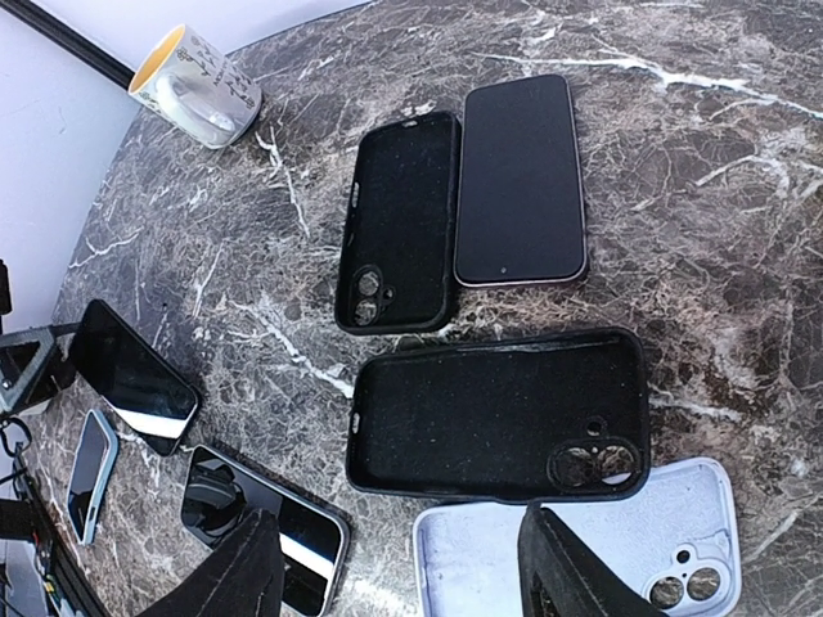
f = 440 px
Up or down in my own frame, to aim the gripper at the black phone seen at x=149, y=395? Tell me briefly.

The gripper should go down.

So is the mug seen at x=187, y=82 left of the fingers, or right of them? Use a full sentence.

From the hand's current position, the mug seen at x=187, y=82 is to the left.

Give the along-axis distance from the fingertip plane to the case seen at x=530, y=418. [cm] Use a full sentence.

Projected onto the approach axis, the distance from the fingertips to the case seen at x=530, y=418 comes to 8.8 cm.

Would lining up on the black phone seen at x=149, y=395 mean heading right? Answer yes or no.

no

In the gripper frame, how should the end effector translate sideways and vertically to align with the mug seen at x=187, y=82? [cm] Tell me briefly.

You'd move 19.4 cm to the left and 13.0 cm up.

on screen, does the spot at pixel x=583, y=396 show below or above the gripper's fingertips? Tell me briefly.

In the image, the spot at pixel x=583, y=396 is above the gripper's fingertips.

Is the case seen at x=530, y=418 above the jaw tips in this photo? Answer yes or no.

Yes.

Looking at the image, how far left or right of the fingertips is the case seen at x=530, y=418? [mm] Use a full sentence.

Lining my fingers up with the case seen at x=530, y=418 takes a sideways move of 59 mm to the right.

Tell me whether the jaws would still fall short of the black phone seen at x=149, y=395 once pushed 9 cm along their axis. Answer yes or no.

yes

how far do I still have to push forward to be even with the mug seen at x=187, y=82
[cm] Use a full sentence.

Along the tool axis, the mug seen at x=187, y=82 sits beyond the tool tip by 32.5 cm.

